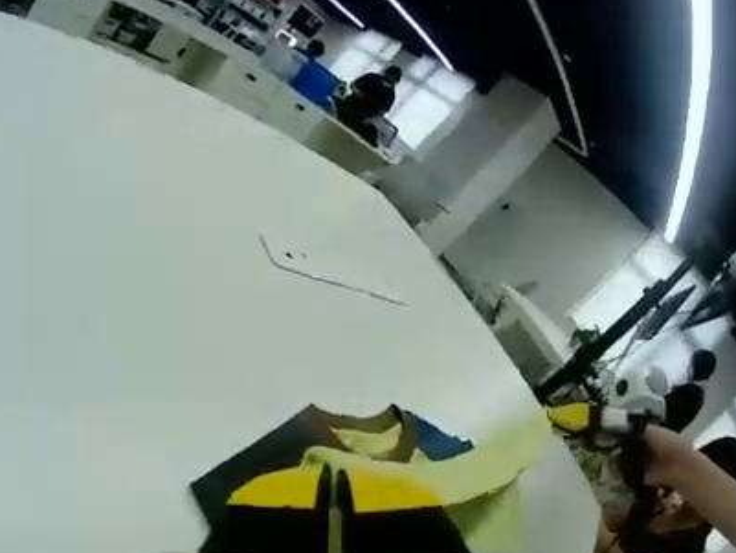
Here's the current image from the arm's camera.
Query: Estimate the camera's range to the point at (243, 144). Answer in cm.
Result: 67.5 cm
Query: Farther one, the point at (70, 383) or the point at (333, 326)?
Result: The point at (333, 326)
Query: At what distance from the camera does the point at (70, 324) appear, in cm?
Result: 18.7 cm
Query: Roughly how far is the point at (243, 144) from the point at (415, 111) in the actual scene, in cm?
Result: 538.5 cm
